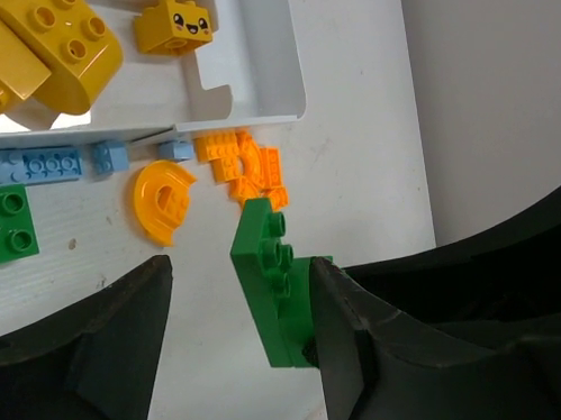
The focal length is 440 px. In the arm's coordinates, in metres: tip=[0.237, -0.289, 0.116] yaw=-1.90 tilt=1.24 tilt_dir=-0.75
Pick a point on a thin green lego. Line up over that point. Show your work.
Thin green lego: pixel (274, 279)
Spot straight below the gripper: (246, 265)
Offset right in the picture ≈ 0.011 m
Offset up in the picture ≈ -0.005 m
Picture right, in the arm's axes = (cos(yaw), sin(yaw)) = (cos(-1.90), sin(-1.90)) = (-0.323, -0.946)
Picture up, in the arm's axes = (-sin(yaw), cos(yaw)) = (0.946, -0.323)
Move = offset right × picture right + offset up × picture up = 0.011 × (-0.323, -0.946) + (-0.005) × (0.946, -0.323) = (-0.008, -0.009) m
Target = tip + move = (0.237, -0.289) + (-0.008, -0.009) = (0.229, -0.298) m
Distance to move = √((-0.008)² + (-0.009)²) = 0.012 m
Lined up before moving (within 0.02 m)? 0.012 < 0.02, so yes
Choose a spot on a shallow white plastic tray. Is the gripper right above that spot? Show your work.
Shallow white plastic tray: pixel (242, 81)
Spot straight below the gripper: (246, 265)
Offset right in the picture ≈ 0.119 m
Offset up in the picture ≈ 0.146 m
Picture right, in the arm's axes = (cos(yaw), sin(yaw)) = (cos(-1.90), sin(-1.90)) = (-0.323, -0.946)
Picture up, in the arm's axes = (-sin(yaw), cos(yaw)) = (0.946, -0.323)
Move = offset right × picture right + offset up × picture up = 0.119 × (-0.323, -0.946) + 0.146 × (0.946, -0.323) = (0.100, -0.160) m
Target = tip + move = (0.237, -0.289) + (0.100, -0.160) = (0.337, -0.449) m
Distance to move = √(0.100² + (-0.160)²) = 0.189 m
Lined up (within 0.02 m)? 0.189 ≥ 0.02, so no
